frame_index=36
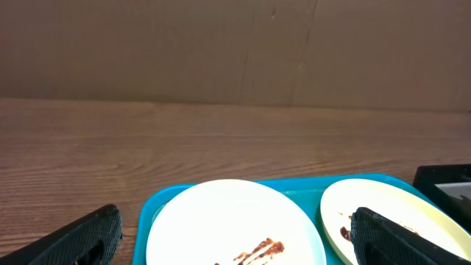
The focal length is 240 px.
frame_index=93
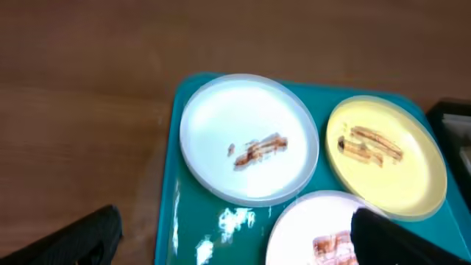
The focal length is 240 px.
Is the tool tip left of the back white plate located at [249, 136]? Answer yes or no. yes
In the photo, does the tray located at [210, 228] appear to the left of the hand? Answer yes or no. yes
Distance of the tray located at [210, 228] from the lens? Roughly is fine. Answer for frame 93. 270 mm
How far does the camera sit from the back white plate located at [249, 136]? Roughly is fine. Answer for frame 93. 330 mm
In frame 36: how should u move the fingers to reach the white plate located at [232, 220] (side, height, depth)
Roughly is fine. left 5 mm, down 156 mm, forward 148 mm
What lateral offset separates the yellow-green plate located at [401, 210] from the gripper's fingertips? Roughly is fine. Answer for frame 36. right 241 mm
